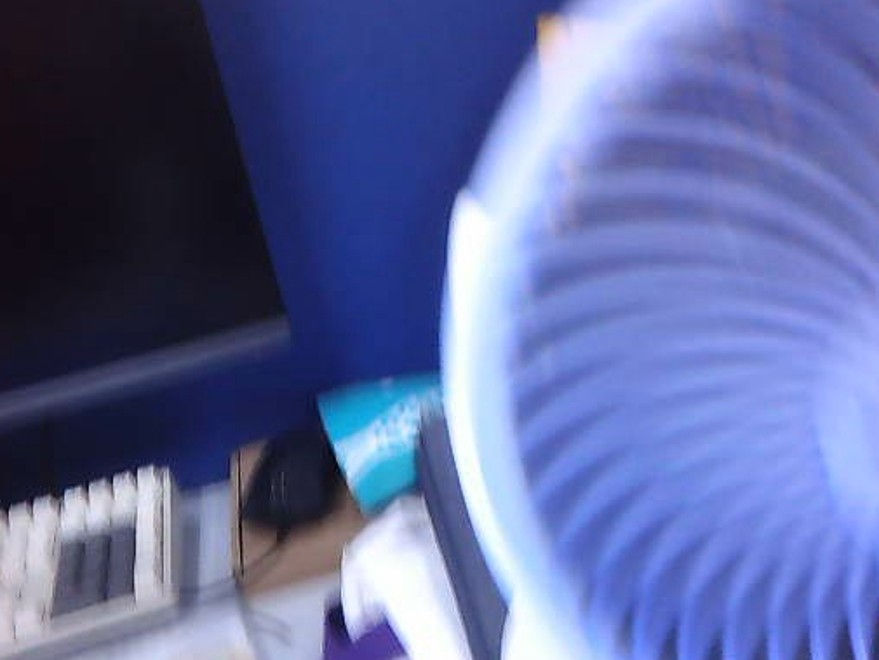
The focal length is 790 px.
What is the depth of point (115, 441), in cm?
63.9
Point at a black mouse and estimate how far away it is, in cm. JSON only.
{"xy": [284, 481], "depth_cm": 60.1}
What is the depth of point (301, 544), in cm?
57.1
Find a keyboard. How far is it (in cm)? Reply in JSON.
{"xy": [11, 579], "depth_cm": 58.5}
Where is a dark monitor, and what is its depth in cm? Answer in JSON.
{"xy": [11, 178], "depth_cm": 42.7}
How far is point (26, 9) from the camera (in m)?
0.390
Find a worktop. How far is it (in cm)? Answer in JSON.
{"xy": [211, 552], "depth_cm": 60.1}
